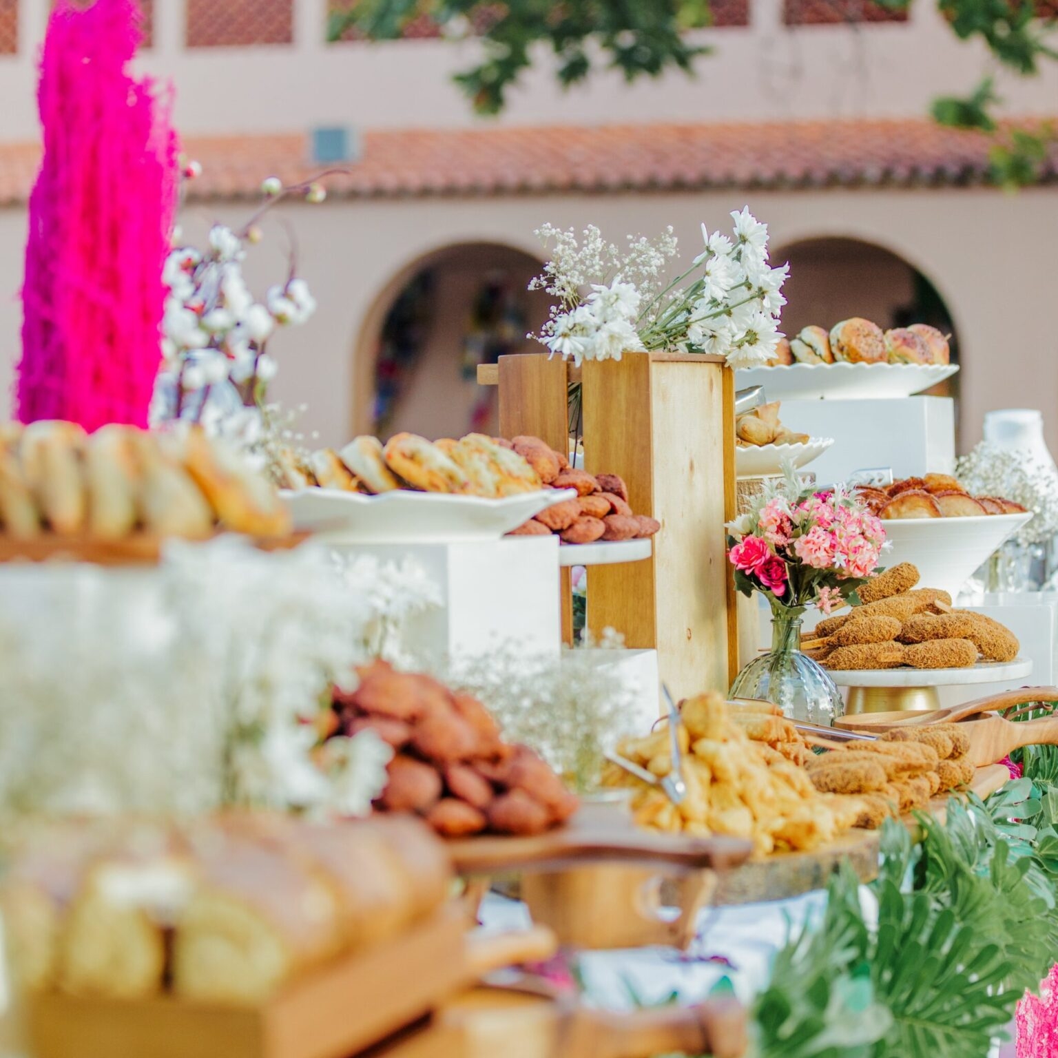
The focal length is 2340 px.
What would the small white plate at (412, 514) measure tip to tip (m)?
0.30 m.
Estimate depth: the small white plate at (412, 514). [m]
2.43 m.
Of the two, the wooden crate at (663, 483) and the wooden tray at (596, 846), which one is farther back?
The wooden crate.
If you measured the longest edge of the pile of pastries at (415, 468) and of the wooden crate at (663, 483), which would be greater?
The wooden crate.
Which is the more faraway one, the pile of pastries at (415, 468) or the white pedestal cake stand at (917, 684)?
The white pedestal cake stand.
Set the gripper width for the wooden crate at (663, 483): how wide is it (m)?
0.30 m.
